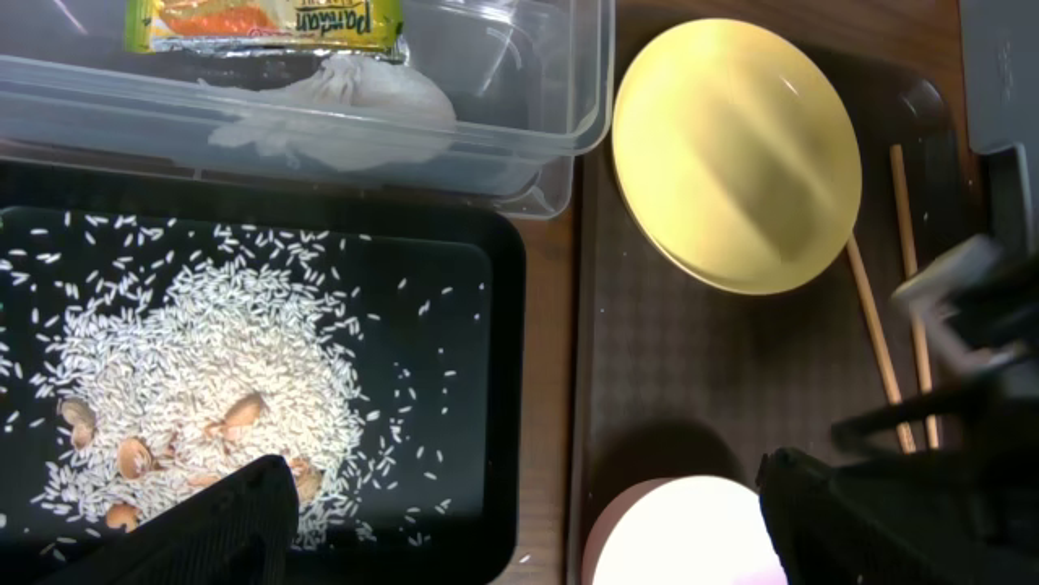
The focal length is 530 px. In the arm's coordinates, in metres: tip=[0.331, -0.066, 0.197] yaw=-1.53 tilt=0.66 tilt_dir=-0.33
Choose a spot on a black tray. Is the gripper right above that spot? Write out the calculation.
Black tray: at (445, 246)
Where the gripper would land: (421, 408)
Offset right in the picture ≈ 0.011 m
Offset up in the picture ≈ 0.092 m
Picture right, in the arm's axes = (cos(yaw), sin(yaw)) = (cos(-1.53), sin(-1.53)) = (0.041, -0.999)
Picture up, in the arm's axes = (-sin(yaw), cos(yaw)) = (0.999, 0.041)
Move = offset right * picture right + offset up * picture up = 0.011 * (0.041, -0.999) + 0.092 * (0.999, 0.041) = (0.092, -0.007) m
New position = tip + move = (0.331, -0.066) + (0.092, -0.007) = (0.423, -0.073) m
Distance to move = sqrt(0.092^2 + (-0.007)^2) = 0.092 m
Lined up (within 0.02 m)? 0.092 >= 0.02, so no
